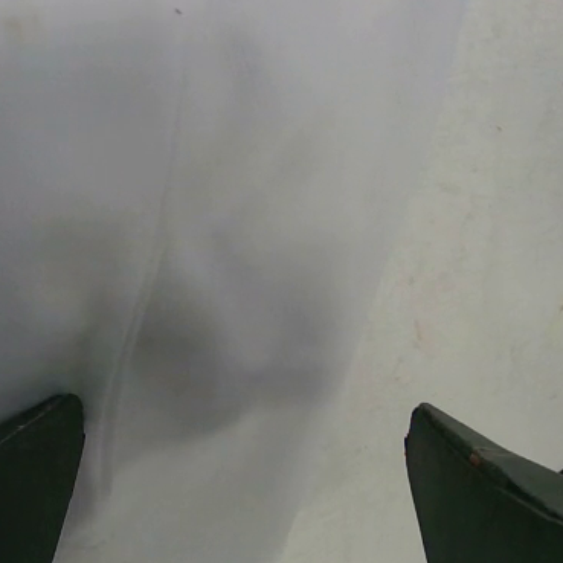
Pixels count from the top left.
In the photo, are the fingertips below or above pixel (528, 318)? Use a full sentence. The fingertips appear below pixel (528, 318) in the photo.
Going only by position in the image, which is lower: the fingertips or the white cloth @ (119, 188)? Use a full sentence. In the image, the fingertips appear lower than the white cloth @ (119, 188).
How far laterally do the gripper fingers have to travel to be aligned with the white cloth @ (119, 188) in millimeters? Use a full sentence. The lateral shift required before the jaws line up with the white cloth @ (119, 188) is 29 mm left.
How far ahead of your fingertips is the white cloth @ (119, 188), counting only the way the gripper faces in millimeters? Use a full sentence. Along where the gripper points, the separation between its tips and the white cloth @ (119, 188) is 35 mm.
